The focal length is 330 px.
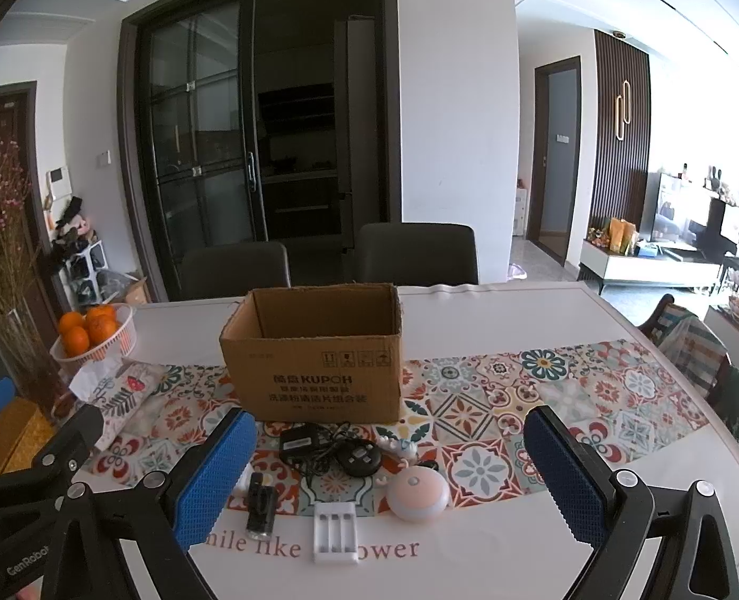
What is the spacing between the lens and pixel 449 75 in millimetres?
1236

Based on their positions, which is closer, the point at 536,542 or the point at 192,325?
the point at 536,542

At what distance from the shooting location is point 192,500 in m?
0.064

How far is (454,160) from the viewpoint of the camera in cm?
143.4

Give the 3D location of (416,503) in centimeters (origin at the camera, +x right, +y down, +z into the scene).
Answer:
(4.8, 21.8, 29.9)

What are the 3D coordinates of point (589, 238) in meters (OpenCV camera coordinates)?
(1.859, -0.548, 2.291)

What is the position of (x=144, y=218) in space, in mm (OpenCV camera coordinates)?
(-1355, -504, 1576)

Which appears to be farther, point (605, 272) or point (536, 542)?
point (605, 272)

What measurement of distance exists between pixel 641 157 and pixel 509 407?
3001mm

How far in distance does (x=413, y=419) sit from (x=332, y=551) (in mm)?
225

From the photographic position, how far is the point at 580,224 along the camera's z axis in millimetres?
2415

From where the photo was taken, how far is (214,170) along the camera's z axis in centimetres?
153.9

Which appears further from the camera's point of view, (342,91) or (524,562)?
(342,91)

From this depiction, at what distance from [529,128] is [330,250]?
265.2 centimetres

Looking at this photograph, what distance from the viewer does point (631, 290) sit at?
2.183m

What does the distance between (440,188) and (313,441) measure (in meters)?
1.398

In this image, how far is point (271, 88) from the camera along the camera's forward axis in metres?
2.759

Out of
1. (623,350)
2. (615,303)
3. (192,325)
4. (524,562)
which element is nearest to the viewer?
(524,562)

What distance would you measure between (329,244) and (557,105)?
301.3cm

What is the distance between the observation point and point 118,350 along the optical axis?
46.0 cm

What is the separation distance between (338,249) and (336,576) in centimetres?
313.5

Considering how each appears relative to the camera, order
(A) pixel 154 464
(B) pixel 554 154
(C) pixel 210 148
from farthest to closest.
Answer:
(B) pixel 554 154 > (C) pixel 210 148 > (A) pixel 154 464

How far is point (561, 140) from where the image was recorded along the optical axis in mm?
2992
